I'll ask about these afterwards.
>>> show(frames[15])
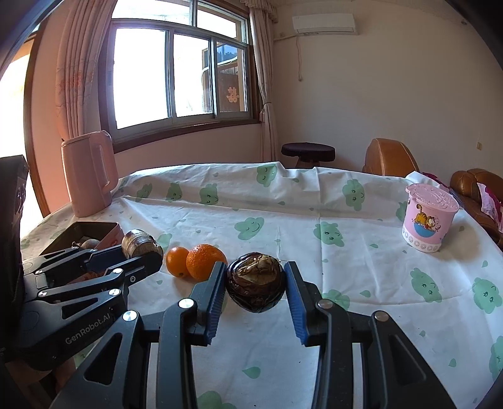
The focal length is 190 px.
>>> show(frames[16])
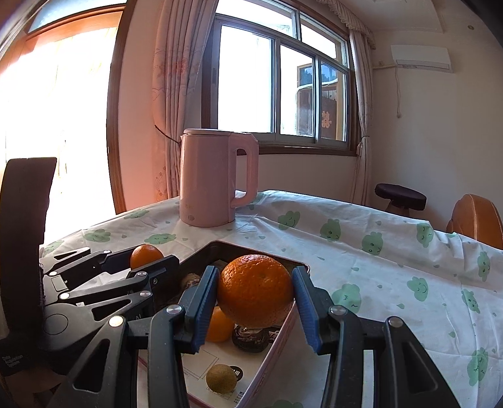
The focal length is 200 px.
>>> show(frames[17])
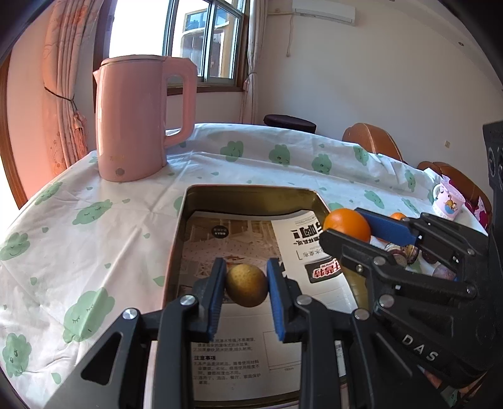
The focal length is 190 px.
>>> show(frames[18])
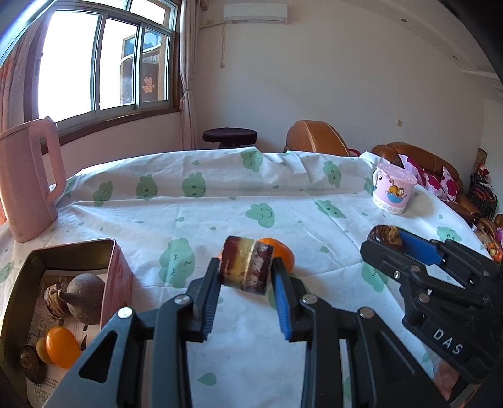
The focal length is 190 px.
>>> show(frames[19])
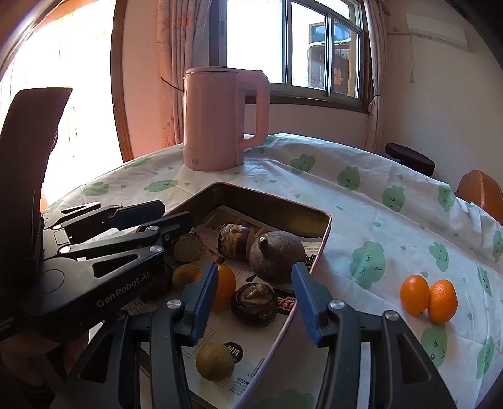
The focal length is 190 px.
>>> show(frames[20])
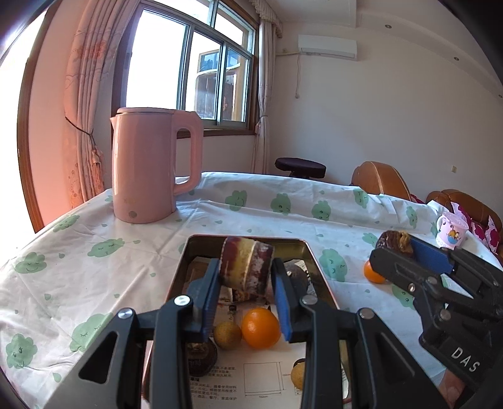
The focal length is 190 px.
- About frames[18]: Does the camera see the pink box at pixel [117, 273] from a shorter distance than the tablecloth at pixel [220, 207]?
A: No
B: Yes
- B
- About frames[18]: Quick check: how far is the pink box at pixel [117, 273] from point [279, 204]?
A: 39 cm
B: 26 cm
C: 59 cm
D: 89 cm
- B
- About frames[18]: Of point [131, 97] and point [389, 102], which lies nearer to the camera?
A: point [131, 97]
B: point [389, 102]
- A
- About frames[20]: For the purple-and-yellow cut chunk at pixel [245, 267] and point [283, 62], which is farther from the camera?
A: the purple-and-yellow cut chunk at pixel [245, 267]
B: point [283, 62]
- B
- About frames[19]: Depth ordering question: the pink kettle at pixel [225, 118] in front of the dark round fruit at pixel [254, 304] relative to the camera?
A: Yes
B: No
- B
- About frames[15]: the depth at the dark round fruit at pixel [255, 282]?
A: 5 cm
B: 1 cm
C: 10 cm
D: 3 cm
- C
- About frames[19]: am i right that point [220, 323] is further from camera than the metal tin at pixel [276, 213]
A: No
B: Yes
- A
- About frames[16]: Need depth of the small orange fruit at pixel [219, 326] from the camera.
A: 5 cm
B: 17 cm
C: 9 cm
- B
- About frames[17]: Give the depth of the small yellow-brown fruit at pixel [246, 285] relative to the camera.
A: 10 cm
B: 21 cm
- A
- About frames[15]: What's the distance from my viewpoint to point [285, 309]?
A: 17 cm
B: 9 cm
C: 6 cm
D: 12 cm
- A
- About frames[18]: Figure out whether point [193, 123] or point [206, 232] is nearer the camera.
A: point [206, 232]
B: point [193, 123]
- A
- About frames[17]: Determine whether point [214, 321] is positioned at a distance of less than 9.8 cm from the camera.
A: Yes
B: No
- A
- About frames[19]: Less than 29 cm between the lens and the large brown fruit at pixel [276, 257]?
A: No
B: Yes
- B
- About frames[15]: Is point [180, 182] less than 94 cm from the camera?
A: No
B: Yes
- B
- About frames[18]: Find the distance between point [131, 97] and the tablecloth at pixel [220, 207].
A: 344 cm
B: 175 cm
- B
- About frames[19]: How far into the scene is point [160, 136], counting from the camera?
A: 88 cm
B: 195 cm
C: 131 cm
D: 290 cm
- A
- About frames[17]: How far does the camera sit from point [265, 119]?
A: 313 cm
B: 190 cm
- B
